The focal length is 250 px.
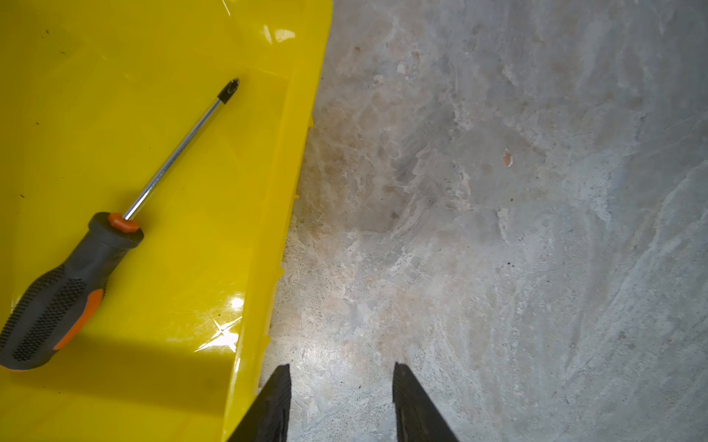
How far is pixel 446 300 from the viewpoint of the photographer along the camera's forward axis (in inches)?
7.19

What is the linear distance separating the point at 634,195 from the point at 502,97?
0.399 feet

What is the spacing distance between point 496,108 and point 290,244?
166 millimetres

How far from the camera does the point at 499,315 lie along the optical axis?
186 mm

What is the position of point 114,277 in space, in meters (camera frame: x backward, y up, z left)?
(-0.162, -0.031, 0.152)

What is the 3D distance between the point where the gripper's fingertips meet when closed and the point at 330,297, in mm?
83

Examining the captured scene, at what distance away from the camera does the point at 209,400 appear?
0.176 metres

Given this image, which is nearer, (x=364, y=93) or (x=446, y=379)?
(x=364, y=93)

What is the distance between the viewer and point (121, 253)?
15.2cm

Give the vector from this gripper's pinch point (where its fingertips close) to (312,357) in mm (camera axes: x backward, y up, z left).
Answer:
(-86, -38, 25)

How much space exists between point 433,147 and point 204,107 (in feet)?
0.490

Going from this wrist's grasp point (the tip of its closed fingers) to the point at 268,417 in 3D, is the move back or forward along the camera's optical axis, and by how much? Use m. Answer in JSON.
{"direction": "back", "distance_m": 0.032}

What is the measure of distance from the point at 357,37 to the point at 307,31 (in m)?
0.085

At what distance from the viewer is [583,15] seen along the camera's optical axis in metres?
0.167

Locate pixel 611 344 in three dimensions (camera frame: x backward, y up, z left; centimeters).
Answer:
(-19.4, -8.6, -20.8)

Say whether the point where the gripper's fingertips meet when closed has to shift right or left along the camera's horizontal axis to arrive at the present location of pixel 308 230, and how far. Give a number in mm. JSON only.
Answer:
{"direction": "left", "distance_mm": 27}

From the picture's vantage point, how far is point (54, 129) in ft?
0.490

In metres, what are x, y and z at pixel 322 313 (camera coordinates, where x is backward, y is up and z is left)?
(-0.178, -0.057, 0.017)

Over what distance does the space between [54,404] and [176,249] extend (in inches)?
4.68

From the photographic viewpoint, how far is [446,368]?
18.9 cm

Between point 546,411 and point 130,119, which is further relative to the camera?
point 546,411

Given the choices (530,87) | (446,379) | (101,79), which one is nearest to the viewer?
(101,79)

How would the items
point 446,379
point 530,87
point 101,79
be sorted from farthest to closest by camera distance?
point 446,379 > point 530,87 > point 101,79

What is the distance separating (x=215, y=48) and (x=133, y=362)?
197mm

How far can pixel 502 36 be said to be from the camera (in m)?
0.165

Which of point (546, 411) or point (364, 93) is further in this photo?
point (546, 411)

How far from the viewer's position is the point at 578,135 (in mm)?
174
